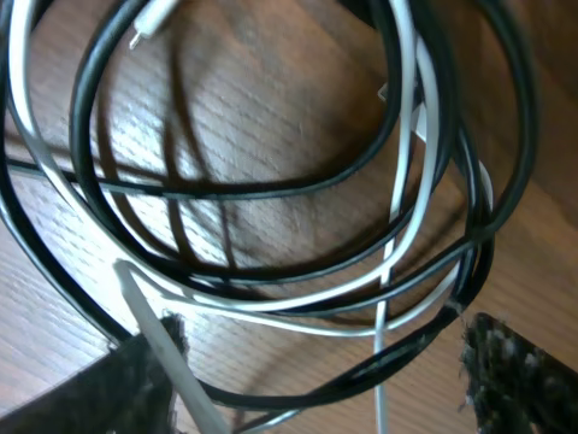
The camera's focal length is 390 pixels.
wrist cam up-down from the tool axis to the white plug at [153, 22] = 0.08 m up
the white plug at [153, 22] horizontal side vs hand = left
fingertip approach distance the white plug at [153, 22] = 0.06 m
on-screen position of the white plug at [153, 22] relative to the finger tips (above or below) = above
